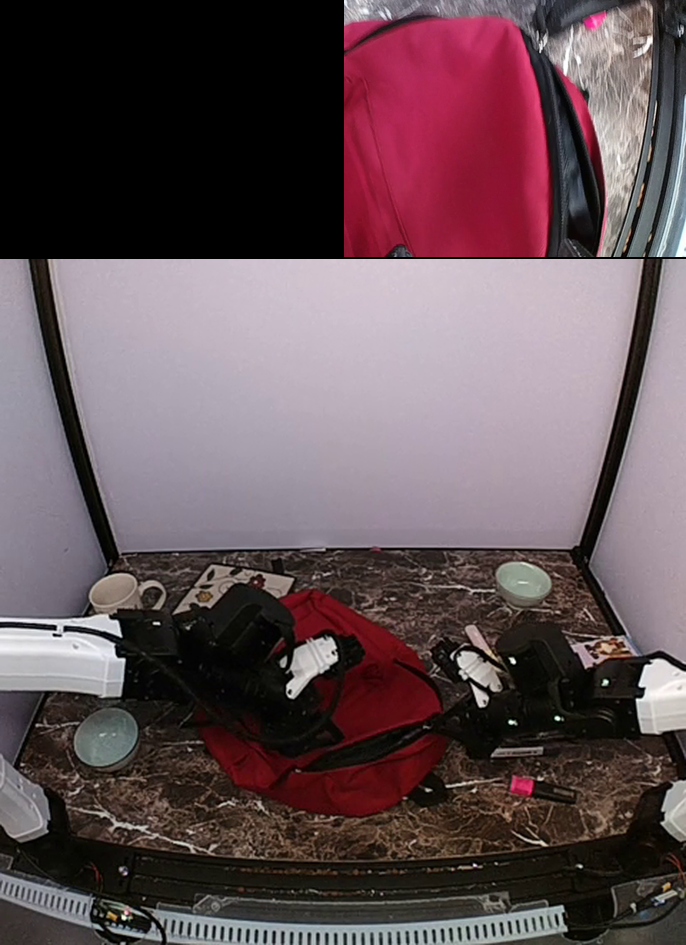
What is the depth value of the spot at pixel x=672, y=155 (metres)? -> 0.275 m
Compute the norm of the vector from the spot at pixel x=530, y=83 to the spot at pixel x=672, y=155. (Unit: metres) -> 0.231 m
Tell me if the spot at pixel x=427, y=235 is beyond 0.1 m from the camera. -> Yep
